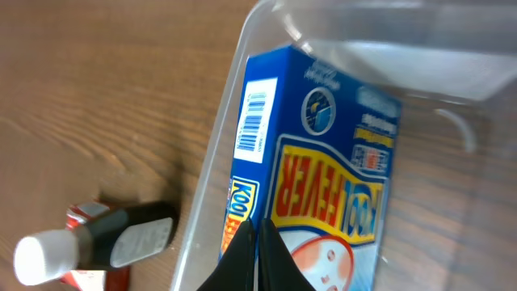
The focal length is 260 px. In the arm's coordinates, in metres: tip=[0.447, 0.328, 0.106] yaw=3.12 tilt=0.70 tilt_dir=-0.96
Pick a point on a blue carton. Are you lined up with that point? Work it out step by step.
Blue carton: pixel (318, 124)
Spot straight below the gripper: (324, 208)
Offset right in the image ~ 0.019 m, ignoring height (the point only appears left of the landing spot because of the viewpoint)
Offset up in the image ~ 0.045 m
Image right, in the arm's axes = (cos(yaw), sin(yaw)) = (cos(3.12), sin(3.12)) = (-1.000, 0.022)
Image up, in the arm's axes = (-sin(yaw), cos(yaw)) = (-0.022, -1.000)
Move = offset right * image right + offset up * image up = 0.019 * (-1.000, 0.022) + 0.045 * (-0.022, -1.000) = (-0.020, -0.045) m
Target = tip + move = (0.447, 0.328) + (-0.020, -0.045) = (0.427, 0.283) m
Distance to move = sqrt((-0.020)**2 + (-0.045)**2) = 0.049 m
Lined up (within 0.02 m)? 0.049 >= 0.02, so no
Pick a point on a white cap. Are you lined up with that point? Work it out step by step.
White cap: pixel (47, 250)
Spot straight below the gripper: (324, 208)
Offset right in the image ~ -0.142 m
Offset up in the image ~ -0.023 m
Image right, in the arm's axes = (cos(yaw), sin(yaw)) = (cos(3.12), sin(3.12)) = (-1.000, 0.022)
Image up, in the arm's axes = (-sin(yaw), cos(yaw)) = (-0.022, -1.000)
Move = offset right * image right + offset up * image up = -0.142 * (-1.000, 0.022) + (-0.023) * (-0.022, -1.000) = (0.143, 0.020) m
Target = tip + move = (0.447, 0.328) + (0.143, 0.020) = (0.590, 0.348) m
Distance to move = sqrt(0.143**2 + 0.020**2) = 0.144 m
Lined up (within 0.02 m)? 0.144 >= 0.02, so no
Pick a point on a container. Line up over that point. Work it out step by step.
Container: pixel (449, 177)
Spot straight below the gripper: (324, 208)
Offset right in the image ~ 0.079 m
Offset up in the image ~ 0.023 m
Image right, in the arm's axes = (cos(yaw), sin(yaw)) = (cos(3.12), sin(3.12)) = (-1.000, 0.022)
Image up, in the arm's axes = (-sin(yaw), cos(yaw)) = (-0.022, -1.000)
Move = offset right * image right + offset up * image up = 0.079 * (-1.000, 0.022) + 0.023 * (-0.022, -1.000) = (-0.080, -0.021) m
Target = tip + move = (0.447, 0.328) + (-0.080, -0.021) = (0.367, 0.307) m
Distance to move = sqrt((-0.080)**2 + (-0.021)**2) = 0.083 m
Lined up to begin with (within 0.02 m)? 0.083 >= 0.02, so no
